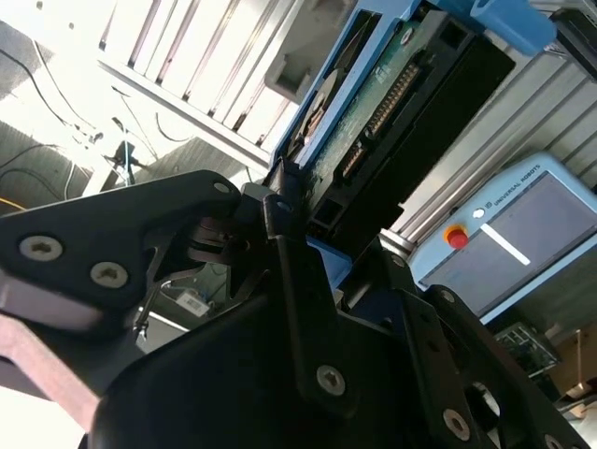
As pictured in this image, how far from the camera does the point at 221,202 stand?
107 mm

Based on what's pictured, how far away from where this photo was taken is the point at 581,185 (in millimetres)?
546

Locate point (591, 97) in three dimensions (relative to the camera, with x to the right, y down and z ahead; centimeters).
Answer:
(40.8, -17.6, 51.2)

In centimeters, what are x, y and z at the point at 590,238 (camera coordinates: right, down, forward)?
(47.4, 2.3, 59.6)

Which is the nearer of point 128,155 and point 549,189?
point 549,189

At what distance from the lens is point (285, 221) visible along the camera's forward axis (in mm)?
112

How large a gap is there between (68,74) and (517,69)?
1407 millimetres

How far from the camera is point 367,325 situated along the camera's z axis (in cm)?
9.2

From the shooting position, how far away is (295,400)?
0.062 meters

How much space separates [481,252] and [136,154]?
1299 millimetres

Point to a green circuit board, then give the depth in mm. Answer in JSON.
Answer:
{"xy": [373, 97], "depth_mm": 117}

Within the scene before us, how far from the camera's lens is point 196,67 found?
49.4 cm

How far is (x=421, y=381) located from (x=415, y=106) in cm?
7.1

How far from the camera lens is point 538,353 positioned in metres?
1.879

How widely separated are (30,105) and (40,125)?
7.7 centimetres

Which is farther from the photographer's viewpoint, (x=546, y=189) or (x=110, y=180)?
(x=110, y=180)

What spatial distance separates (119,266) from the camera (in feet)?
0.233

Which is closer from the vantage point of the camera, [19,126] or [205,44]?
[205,44]
